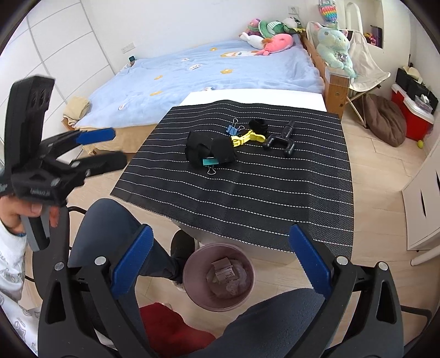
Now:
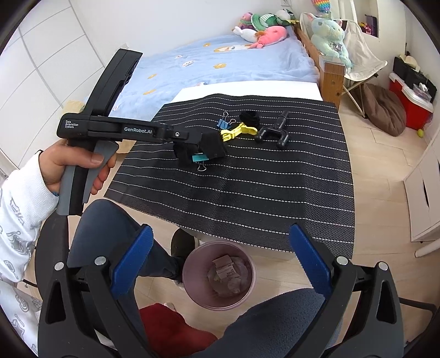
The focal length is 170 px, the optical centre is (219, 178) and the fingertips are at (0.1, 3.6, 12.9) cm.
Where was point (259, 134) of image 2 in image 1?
[267, 142]
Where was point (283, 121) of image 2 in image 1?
[290, 131]
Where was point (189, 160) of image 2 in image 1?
[199, 164]
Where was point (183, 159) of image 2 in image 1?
[194, 162]
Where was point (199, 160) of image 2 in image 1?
[209, 164]
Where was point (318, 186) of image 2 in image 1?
[320, 193]
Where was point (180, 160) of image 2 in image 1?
[191, 163]
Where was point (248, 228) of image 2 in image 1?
[256, 230]
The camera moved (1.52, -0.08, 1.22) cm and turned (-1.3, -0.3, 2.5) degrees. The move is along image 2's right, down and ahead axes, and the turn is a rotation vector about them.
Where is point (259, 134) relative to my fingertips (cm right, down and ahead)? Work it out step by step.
Same point in image 1: (267, 142)
Lens distortion: small
Without the rotation = (267, 142) rotated by (1.3, 0.3, -2.5) degrees = (267, 136)
Parallax in x = 267 - 259 = 8 px, too small to triangulate
Depth by eye ~ 25.4 cm
Right of the camera ~ 6.1 cm
Down from the camera ~ -6.9 cm
Offset = (right, down, depth) - fingertips = (6.1, -6.9, 25.4) - (0.1, 3.6, 12.9) = (6.0, -10.5, 12.5) cm
Would the fingertips close on that exact spot? no
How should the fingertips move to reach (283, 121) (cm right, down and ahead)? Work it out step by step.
Same point in image 1: (290, 131)
Lens distortion: small
Without the rotation = (290, 131) rotated by (1.3, 0.3, -2.5) degrees = (289, 124)
Parallax in x = 289 - 283 = 6 px, too small to triangulate
Depth by eye ~ 25.5 cm
Right of the camera ~ 10.5 cm
Down from the camera ~ -9.3 cm
Offset = (right, down, depth) - fingertips = (10.5, -9.3, 25.5) - (0.1, 3.6, 12.9) = (10.4, -12.9, 12.6) cm
Would the fingertips close on that exact spot? no
